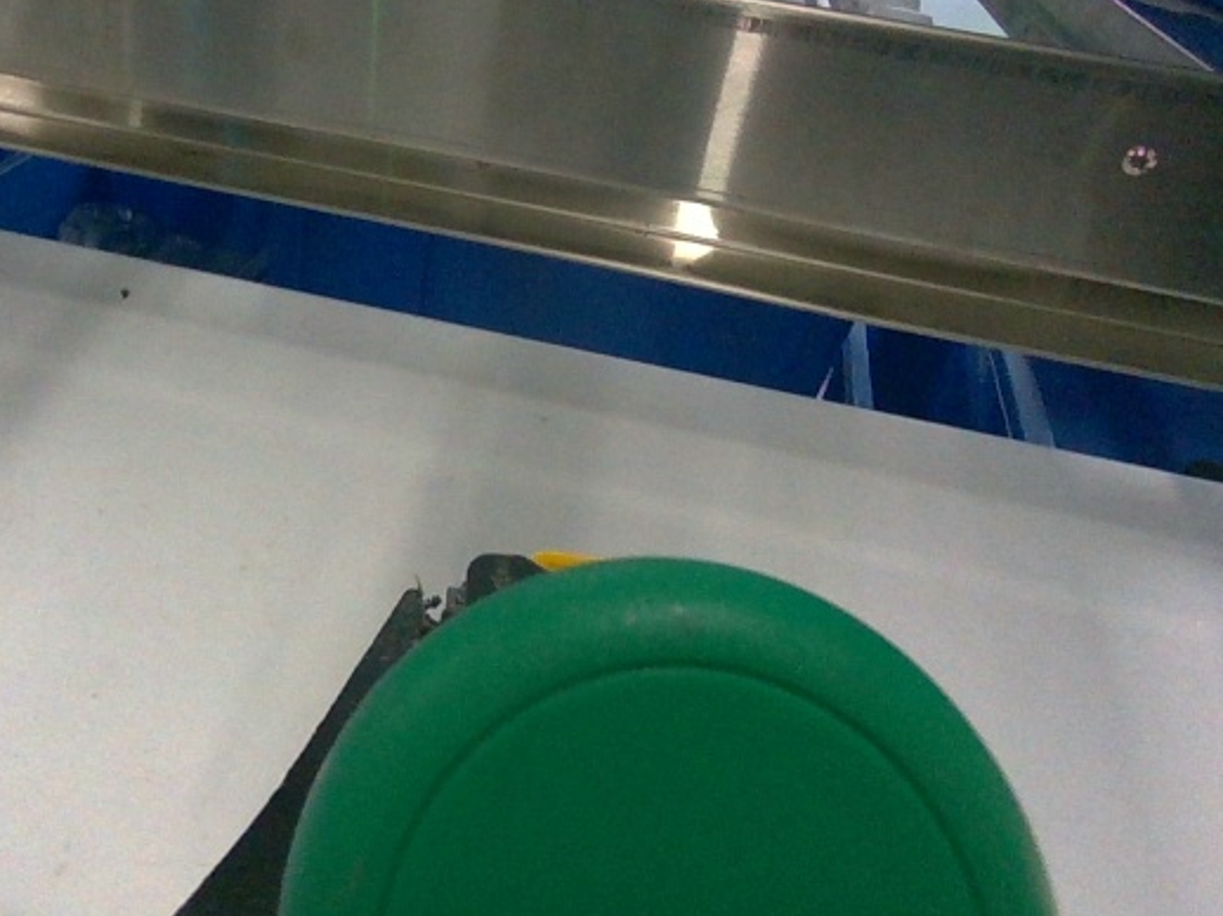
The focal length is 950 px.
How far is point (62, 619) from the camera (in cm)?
32.3
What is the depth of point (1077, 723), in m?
0.328
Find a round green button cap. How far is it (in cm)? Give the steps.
Pixel: (643, 759)
Edge pixels: (329, 759), (990, 759)
Apparent size = 990 - 329 = 661 px
Physical size ≈ 4.5 cm
Depth = focal length · physical size / apparent size = 950 · 4.5 / 661 = 6.5 cm
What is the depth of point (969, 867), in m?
0.058
